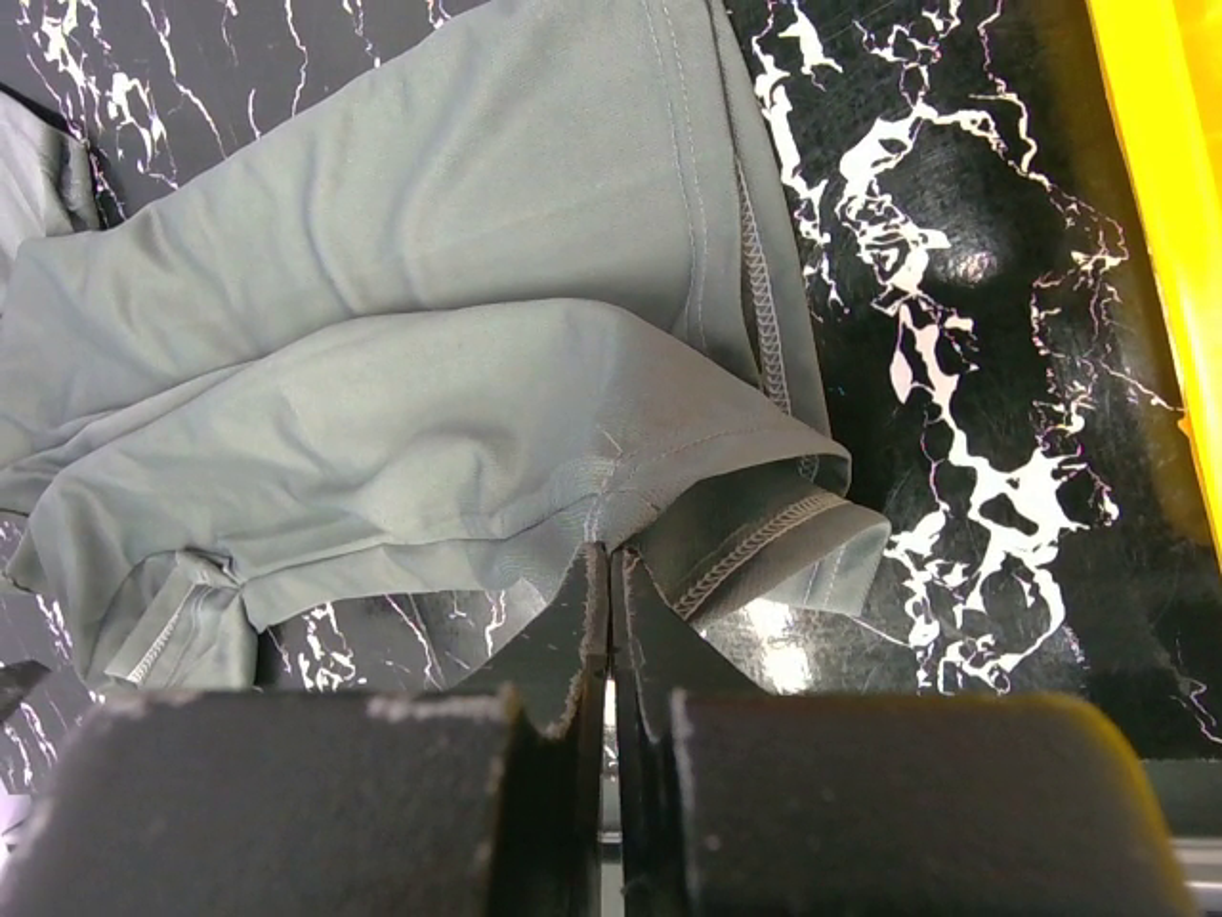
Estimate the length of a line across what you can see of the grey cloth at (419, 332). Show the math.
Actual size ≈ 21.7 cm
Edge pixels: (387, 63), (451, 587)
Apparent size = √((451 - 387)² + (587 - 63)²) = 528 px
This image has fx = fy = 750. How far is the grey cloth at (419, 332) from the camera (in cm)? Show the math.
Distance = focal length × actual size / apparent size = 750 × 21.7 / 528 = 30.8 cm
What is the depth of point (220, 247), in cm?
35.0
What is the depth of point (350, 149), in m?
0.30
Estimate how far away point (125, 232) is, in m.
0.37
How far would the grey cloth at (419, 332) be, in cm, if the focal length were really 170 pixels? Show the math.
Distance = focal length × actual size / apparent size = 170 × 21.7 / 528 = 7.0 cm
